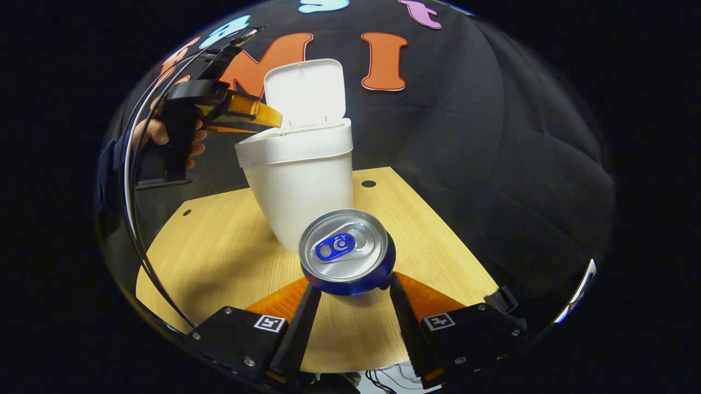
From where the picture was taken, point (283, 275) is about 0.291 m away.
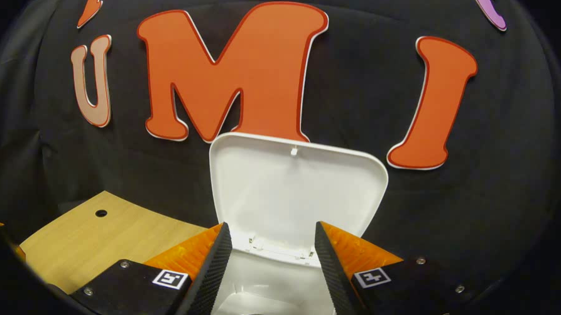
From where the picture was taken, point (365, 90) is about 0.276 m away.
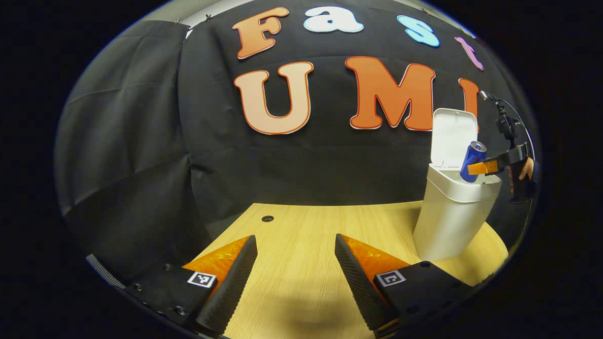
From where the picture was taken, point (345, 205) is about 0.680 m away.
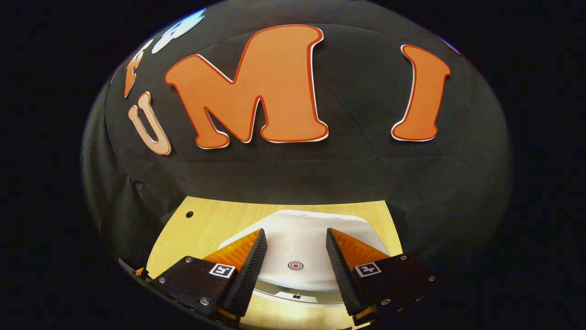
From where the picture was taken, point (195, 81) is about 0.196 m away.
